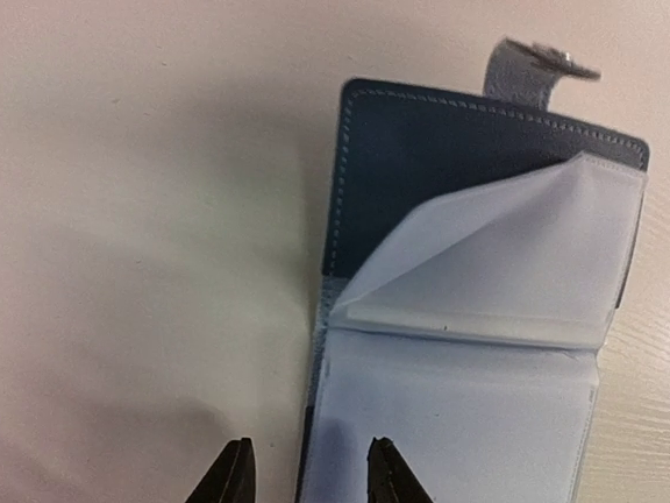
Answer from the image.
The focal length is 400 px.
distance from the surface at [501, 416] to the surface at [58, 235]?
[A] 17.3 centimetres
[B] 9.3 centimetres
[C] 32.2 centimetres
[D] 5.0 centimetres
[A]
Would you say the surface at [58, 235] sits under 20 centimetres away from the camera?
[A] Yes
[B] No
[A]
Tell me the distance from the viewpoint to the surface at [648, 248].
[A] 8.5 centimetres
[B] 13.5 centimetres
[B]
